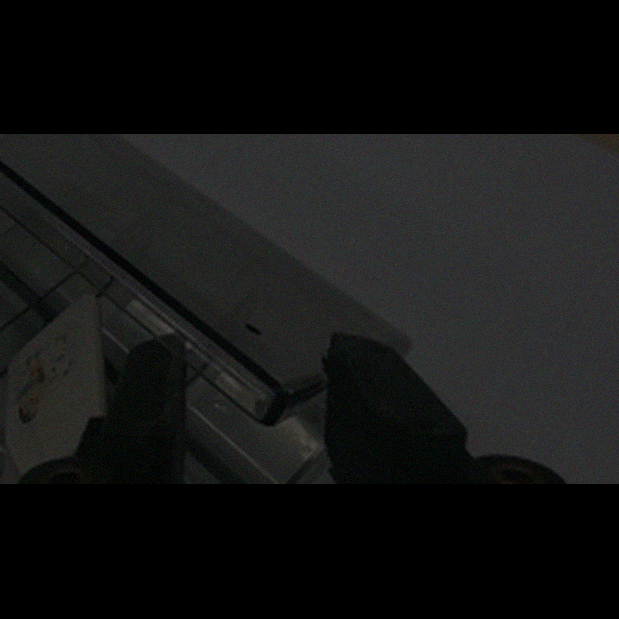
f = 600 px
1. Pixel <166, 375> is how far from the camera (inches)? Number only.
3.5
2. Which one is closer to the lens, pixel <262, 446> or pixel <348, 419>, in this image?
pixel <348, 419>
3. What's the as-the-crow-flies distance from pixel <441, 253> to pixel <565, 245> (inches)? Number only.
2.3
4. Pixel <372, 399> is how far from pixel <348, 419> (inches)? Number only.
0.4
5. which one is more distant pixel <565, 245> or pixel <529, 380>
pixel <565, 245>
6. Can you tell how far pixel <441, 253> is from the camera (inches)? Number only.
11.5
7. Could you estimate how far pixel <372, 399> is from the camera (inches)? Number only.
3.3
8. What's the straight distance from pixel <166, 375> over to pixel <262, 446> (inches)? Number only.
5.8
